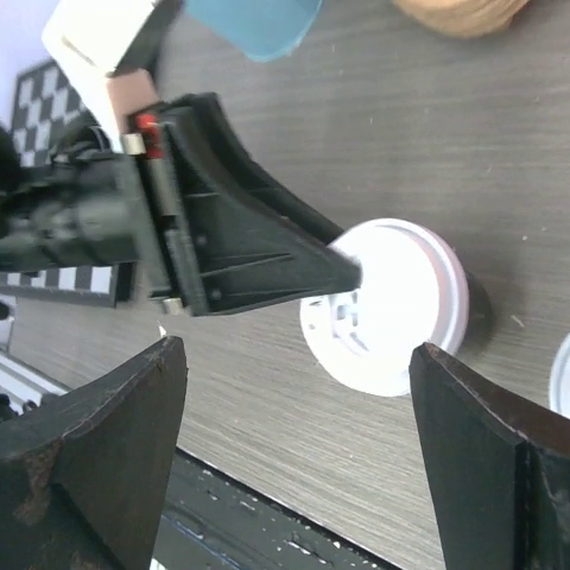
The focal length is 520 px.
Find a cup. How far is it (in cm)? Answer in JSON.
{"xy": [263, 24], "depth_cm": 41.2}
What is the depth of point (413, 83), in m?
0.367
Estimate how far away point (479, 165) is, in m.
0.333
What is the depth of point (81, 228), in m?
0.252
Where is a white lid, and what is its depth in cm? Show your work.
Position in the image: (367, 325)
Edges: (348, 385), (429, 232)
Apparent size = sqrt((429 - 348)^2 + (385 - 232)^2) = 173 px
Actual size: about 8.5 cm
Distance = focal length * actual size / apparent size = 520 * 8.5 / 173 = 25.5 cm
